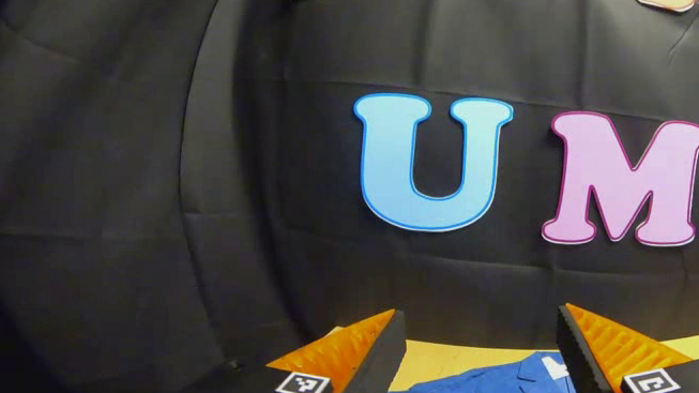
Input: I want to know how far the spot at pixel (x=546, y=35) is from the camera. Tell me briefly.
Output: It's roughly 58.6 cm from the lens.
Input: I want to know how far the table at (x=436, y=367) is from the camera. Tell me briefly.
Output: It's roughly 66.5 cm from the lens.
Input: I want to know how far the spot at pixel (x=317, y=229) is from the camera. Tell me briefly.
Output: It's roughly 79.6 cm from the lens.
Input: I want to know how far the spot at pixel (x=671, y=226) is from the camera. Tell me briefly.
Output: It's roughly 50.5 cm from the lens.
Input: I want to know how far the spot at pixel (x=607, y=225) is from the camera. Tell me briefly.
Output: It's roughly 57.1 cm from the lens.
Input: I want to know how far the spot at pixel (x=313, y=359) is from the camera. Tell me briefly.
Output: It's roughly 11.3 cm from the lens.
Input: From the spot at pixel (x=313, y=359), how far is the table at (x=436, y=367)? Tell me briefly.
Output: Just about 68.7 cm.
